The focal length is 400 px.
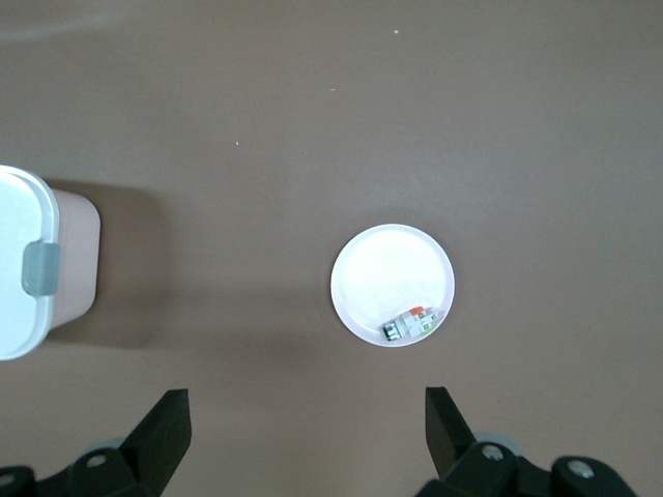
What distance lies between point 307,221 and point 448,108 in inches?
10.77

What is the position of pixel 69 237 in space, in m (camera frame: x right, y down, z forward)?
(-0.356, -0.017, 0.536)

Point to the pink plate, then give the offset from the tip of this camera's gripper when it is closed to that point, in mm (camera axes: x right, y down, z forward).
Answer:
(363,281), offset (55, -12, 452)

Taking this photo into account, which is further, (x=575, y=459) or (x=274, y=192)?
(x=274, y=192)

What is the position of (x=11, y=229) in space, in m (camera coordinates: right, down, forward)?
(-0.390, -0.025, 0.481)

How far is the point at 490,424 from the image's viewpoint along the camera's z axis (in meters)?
0.62

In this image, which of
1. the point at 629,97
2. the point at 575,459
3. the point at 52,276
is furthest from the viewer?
the point at 629,97

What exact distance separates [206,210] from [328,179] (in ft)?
0.65

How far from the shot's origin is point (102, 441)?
0.64 meters

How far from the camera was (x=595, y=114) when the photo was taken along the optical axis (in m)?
0.60

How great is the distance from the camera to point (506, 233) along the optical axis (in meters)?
0.61

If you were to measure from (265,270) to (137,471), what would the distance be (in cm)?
51.7

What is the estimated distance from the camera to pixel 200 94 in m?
0.62

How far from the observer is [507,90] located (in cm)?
59.9

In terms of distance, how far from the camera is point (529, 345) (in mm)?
614

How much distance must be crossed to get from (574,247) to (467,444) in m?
0.59

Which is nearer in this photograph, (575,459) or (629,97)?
(575,459)

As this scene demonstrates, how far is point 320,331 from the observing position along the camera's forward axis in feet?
2.05
